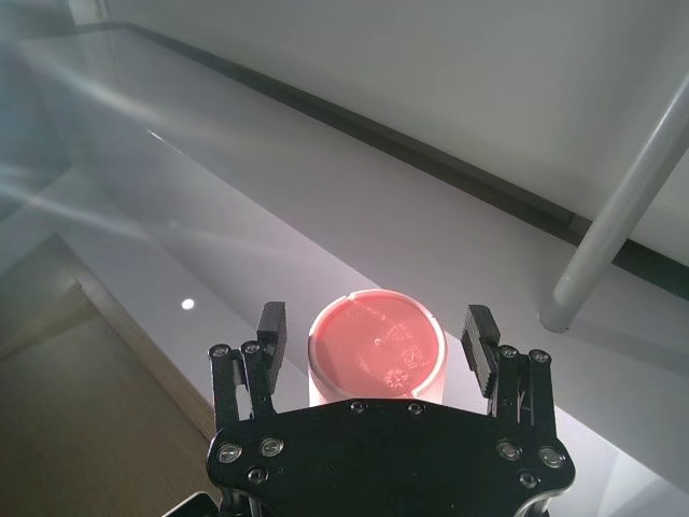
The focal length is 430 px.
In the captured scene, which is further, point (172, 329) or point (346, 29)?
point (172, 329)

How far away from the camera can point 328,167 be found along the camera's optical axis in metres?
1.016

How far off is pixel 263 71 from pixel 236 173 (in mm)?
455

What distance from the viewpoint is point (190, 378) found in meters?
1.222

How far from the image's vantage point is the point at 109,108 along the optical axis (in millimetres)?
1242

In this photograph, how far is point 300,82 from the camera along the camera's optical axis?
3.825 feet

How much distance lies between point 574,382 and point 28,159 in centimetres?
194.5

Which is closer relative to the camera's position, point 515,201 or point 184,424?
point 515,201

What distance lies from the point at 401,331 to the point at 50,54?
1853 millimetres

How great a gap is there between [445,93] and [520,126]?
6.78 inches

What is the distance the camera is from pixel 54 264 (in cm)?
161.2

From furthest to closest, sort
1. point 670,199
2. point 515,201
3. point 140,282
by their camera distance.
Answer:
point 140,282
point 515,201
point 670,199

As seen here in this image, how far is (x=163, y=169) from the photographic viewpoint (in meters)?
1.165

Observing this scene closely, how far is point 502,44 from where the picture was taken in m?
0.730

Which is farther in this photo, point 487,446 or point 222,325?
point 222,325

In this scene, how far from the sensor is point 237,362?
0.513 feet

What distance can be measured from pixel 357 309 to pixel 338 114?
113.5cm

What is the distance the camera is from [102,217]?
168.4 cm

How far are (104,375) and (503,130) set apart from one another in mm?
1312

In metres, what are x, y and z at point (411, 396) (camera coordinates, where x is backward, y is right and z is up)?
(-0.146, 0.022, -0.046)

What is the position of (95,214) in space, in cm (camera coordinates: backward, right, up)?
(-169.8, -101.6, 19.5)

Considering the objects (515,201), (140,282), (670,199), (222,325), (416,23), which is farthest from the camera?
(140,282)

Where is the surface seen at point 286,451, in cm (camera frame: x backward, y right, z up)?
(-11.1, -1.6, -4.9)
